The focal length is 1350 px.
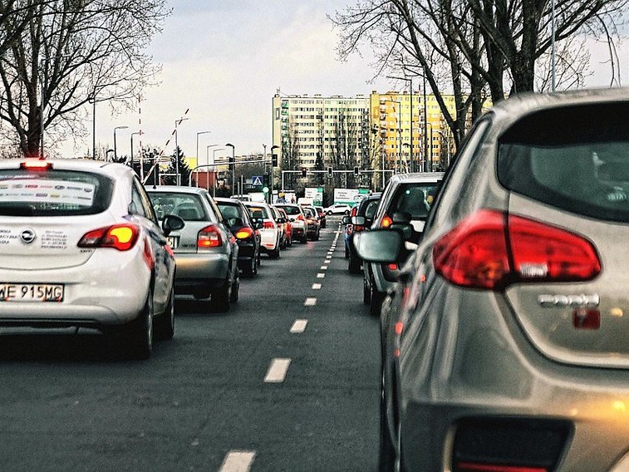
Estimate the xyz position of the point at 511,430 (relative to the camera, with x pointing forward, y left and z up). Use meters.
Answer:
(3.25, -0.47, -0.47)

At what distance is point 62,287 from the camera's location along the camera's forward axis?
9966mm

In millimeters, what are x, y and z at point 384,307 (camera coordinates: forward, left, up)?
(5693, -294, -299)

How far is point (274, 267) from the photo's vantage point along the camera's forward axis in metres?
29.2

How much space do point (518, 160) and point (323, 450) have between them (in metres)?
3.35

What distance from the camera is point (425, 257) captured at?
3.85 meters

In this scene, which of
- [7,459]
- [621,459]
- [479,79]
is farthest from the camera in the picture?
[479,79]

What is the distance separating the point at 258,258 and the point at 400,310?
78.2 ft

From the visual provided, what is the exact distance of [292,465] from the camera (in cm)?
617

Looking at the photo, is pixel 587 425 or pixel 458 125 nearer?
pixel 587 425

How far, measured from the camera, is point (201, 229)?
53.5 ft

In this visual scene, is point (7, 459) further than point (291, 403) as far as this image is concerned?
No

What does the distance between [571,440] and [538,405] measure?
0.11 m

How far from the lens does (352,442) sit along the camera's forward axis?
22.3 feet

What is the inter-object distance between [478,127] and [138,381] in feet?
18.3

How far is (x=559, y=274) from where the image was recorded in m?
3.27

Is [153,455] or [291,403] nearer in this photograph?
[153,455]

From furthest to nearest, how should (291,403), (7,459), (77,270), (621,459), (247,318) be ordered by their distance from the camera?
(247,318) → (77,270) → (291,403) → (7,459) → (621,459)

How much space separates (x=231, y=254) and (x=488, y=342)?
1367cm

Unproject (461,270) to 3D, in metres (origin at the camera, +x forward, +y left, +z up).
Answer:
(3.39, -0.37, -0.09)

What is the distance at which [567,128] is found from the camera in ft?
11.6

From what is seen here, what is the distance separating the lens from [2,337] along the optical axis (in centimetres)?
1216

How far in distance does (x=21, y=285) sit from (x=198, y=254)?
20.5 feet
